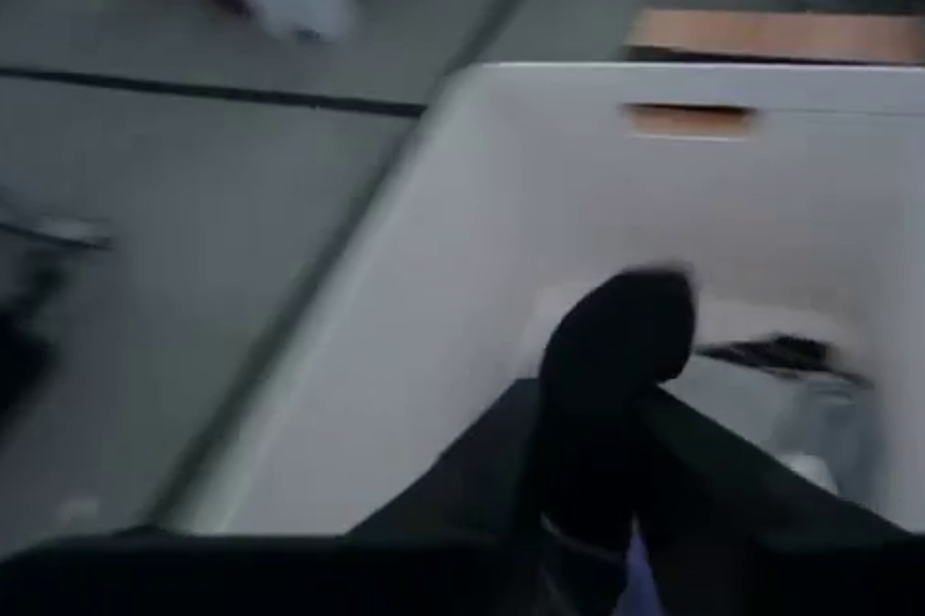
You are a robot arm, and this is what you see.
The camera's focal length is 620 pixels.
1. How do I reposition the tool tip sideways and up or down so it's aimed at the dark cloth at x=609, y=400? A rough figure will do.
1 mm to the right, then 8 mm up
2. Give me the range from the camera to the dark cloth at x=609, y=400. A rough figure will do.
96 mm
